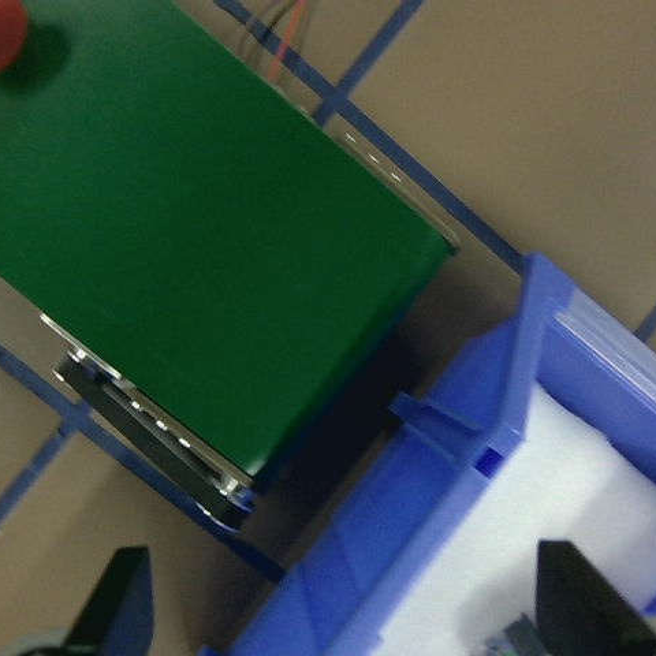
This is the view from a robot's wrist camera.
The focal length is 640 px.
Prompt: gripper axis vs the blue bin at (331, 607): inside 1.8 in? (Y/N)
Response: N

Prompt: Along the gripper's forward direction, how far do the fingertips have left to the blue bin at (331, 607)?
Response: 0.113 m

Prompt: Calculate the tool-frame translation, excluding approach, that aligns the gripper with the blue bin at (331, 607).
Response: right by 0.005 m, down by 0.079 m

